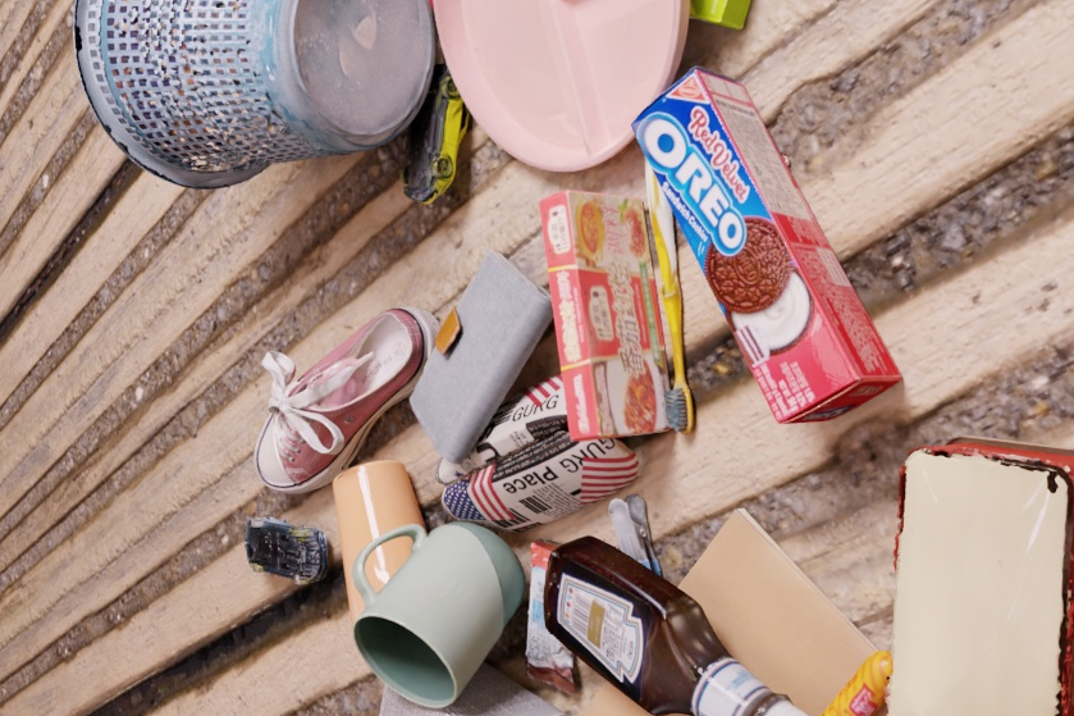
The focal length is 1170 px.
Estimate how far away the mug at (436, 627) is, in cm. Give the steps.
Opposite edges: (442, 524), (441, 709)
Real size across the view ~ 12.7 cm
Size in the image = sqrt((442 - 441)**2 + (709 - 524)**2) = 185 px
Distance from the camera = focal length * real size / size in the image = 1170 * 12.7 / 185 = 80.3 cm
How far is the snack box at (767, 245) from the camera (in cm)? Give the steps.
Opposite edges: (677, 80), (848, 412)
Real size across the view ~ 21.2 cm
Size in the image = sqrt((848 - 677)**2 + (412 - 80)**2) = 373 px
Distance from the camera = focal length * real size / size in the image = 1170 * 21.2 / 373 = 66.5 cm
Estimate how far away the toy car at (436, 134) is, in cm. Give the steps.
Opposite edges: (447, 68), (411, 199)
Real size across the view ~ 10.1 cm
Size in the image = sqrt((447 - 411)**2 + (199 - 68)**2) = 136 px
Distance from the camera = focal length * real size / size in the image = 1170 * 10.1 / 136 = 86.9 cm
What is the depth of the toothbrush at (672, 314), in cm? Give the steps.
Opposite edges: (658, 180), (682, 433)
Real size across the view ~ 16.0 cm
Size in the image = sqrt((682 - 658)**2 + (433 - 180)**2) = 254 px
Distance from the camera = focal length * real size / size in the image = 1170 * 16.0 / 254 = 73.7 cm
